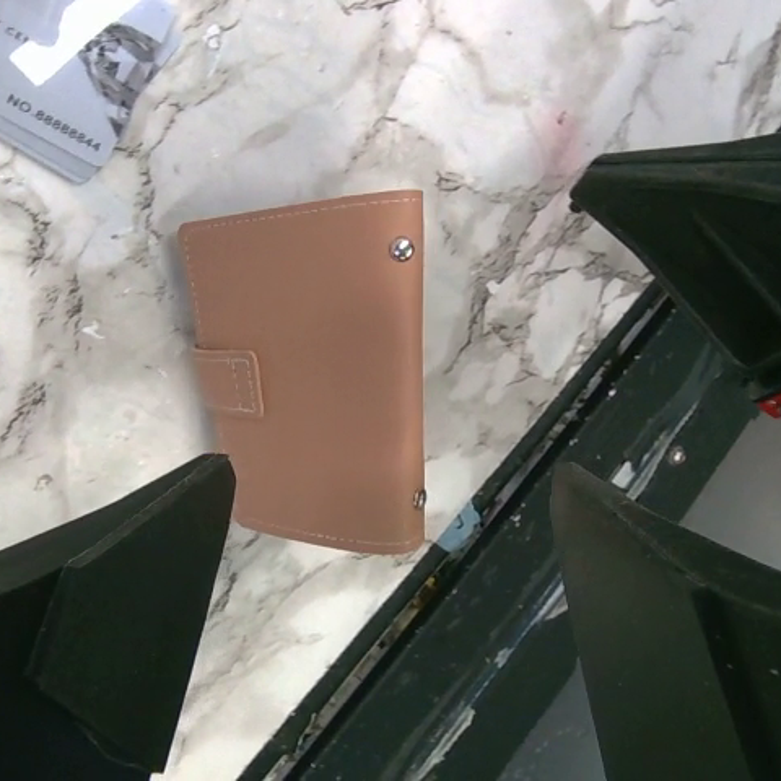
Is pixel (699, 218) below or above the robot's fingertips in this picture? Pixel (699, 218) appears above the robot's fingertips in the picture.
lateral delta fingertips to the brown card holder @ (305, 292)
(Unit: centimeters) It's 2.5cm left.
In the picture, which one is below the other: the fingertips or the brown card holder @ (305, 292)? The fingertips appear below the brown card holder @ (305, 292) in the picture.
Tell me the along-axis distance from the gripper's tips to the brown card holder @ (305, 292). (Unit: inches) Something like 2.4in.
